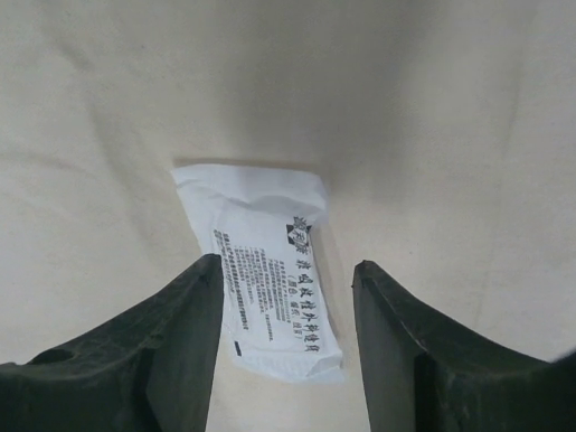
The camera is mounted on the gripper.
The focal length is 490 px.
Tell me the along-axis distance from the gripper's tips to the cloth at pixel <513, 85>. A rough figure will do. Answer: 33 mm.
how far left or right do the fingers have to go to be in line with the cloth at pixel <513, 85>
A rough figure will do. Answer: Estimate: 65 mm right.
